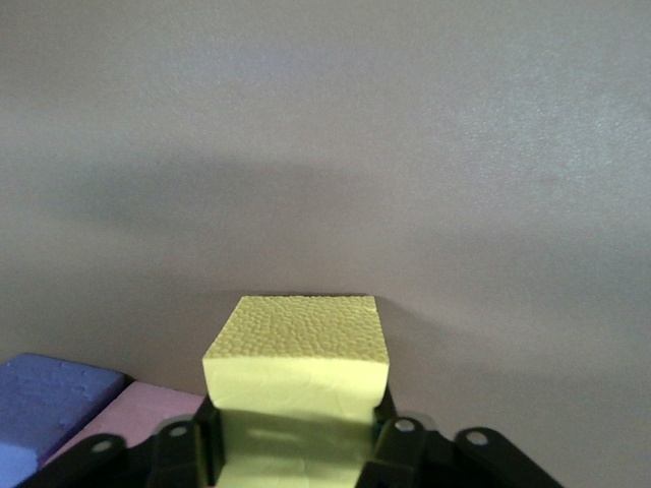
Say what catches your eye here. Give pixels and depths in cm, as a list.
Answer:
- yellow cube (298, 391): 12.7 cm

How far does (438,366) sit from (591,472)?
0.298 feet

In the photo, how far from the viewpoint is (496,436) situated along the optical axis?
10.6 centimetres

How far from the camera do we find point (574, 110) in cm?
15.8

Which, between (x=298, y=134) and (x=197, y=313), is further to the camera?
(x=197, y=313)

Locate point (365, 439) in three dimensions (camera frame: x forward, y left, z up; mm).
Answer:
(131, -13, -65)

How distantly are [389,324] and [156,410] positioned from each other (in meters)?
0.121

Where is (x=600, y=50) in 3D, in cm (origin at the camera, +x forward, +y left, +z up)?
(15.3, -10.7, 7.7)

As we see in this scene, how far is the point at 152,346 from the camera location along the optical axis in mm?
205

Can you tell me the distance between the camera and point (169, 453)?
3.98 inches

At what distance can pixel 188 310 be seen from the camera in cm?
19.7

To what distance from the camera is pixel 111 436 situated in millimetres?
109

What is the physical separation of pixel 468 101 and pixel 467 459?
0.434 feet

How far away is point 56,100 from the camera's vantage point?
0.593 feet

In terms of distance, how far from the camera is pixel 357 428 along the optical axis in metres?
0.130

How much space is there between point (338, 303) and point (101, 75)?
0.148 meters
